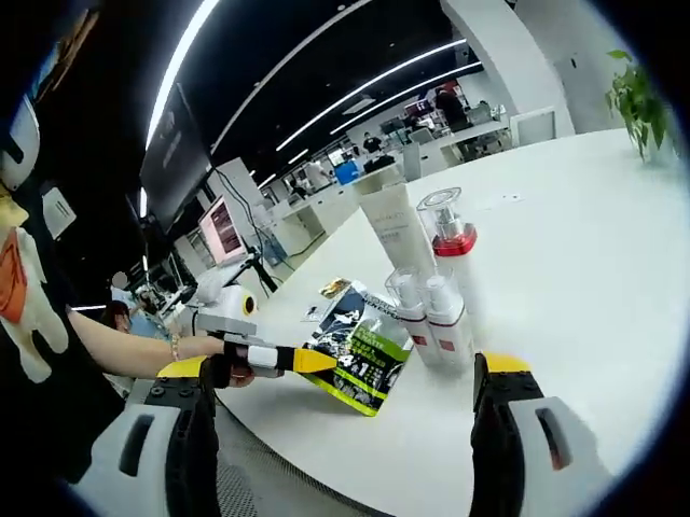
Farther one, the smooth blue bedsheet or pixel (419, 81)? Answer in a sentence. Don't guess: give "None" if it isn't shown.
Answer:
None
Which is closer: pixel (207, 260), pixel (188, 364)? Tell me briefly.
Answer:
Pixel (188, 364), by the look of it.
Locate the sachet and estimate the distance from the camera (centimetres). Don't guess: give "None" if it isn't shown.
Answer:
(361, 345), 26.0 cm
